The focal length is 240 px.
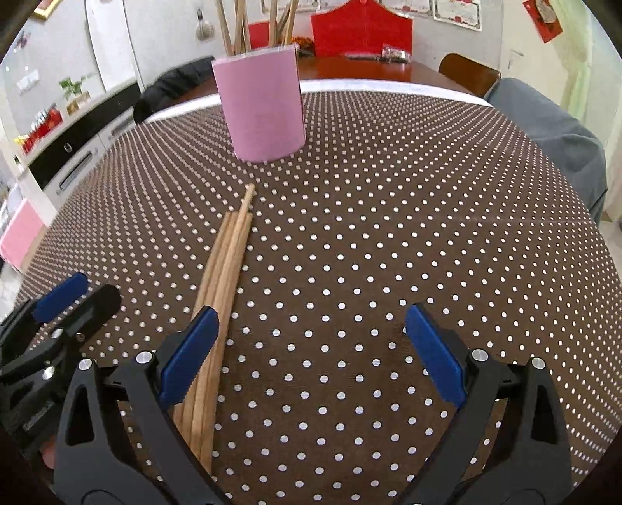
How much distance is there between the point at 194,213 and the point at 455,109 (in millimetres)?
418

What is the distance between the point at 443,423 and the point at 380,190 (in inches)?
6.58

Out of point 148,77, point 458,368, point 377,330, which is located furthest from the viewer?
point 148,77

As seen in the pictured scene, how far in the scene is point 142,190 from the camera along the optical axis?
228mm

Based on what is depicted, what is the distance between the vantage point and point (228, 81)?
0.548 ft

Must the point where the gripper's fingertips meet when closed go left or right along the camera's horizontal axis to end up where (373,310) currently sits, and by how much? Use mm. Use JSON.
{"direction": "right", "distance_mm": 32}

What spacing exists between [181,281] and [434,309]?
16.2 cm

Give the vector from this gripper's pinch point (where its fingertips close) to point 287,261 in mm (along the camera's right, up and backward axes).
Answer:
(-17, 23, -21)

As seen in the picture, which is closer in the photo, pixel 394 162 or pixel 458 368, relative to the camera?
pixel 458 368

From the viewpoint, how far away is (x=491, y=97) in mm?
450

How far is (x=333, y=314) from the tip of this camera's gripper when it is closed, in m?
0.012

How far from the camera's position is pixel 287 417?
3.56 inches

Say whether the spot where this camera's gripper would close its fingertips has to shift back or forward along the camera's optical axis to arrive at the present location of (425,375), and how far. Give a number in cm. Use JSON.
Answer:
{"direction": "back", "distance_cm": 3.3}

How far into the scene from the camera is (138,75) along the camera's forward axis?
2.985 ft

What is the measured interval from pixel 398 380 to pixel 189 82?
102.2 centimetres

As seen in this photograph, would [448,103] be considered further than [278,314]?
Yes

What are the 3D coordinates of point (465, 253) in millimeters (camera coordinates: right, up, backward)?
(105, -10, -141)

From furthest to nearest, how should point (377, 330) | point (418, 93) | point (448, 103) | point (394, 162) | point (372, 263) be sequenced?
point (418, 93), point (448, 103), point (394, 162), point (372, 263), point (377, 330)

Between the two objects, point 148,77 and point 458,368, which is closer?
point 458,368

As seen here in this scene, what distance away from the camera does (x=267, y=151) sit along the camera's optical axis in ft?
0.731

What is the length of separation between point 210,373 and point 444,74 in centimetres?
119.7

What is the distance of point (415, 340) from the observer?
0.097 meters

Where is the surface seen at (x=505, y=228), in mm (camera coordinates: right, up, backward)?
(158, 9, -149)

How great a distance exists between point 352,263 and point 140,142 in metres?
0.444

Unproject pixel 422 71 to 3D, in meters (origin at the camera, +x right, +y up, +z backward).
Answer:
(0.342, 0.521, -0.555)

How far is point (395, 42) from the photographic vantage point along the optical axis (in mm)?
693

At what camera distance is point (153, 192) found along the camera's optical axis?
0.220m
